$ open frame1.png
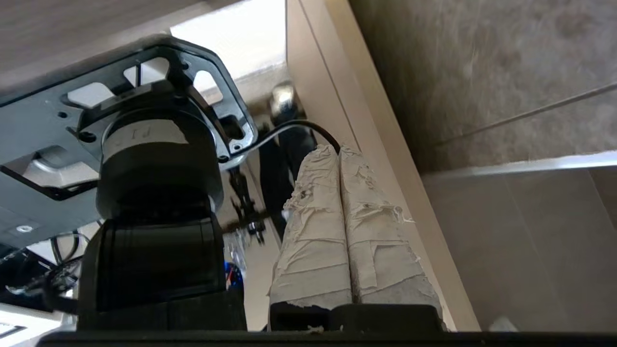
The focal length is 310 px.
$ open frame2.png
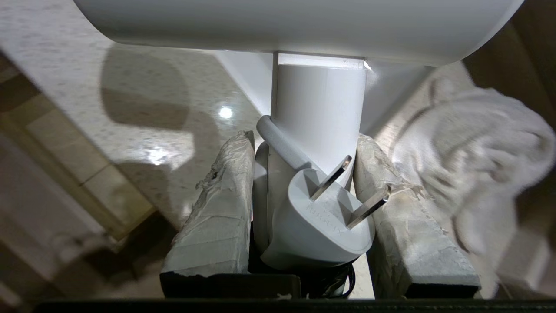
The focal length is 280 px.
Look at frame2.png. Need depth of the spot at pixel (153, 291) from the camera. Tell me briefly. Close to 721 mm.
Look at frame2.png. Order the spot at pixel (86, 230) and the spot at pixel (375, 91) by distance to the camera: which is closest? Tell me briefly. The spot at pixel (375, 91) is closest.
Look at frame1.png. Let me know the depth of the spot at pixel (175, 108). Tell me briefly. About 254 mm.
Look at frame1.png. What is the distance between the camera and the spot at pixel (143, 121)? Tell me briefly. Its depth is about 237 mm.
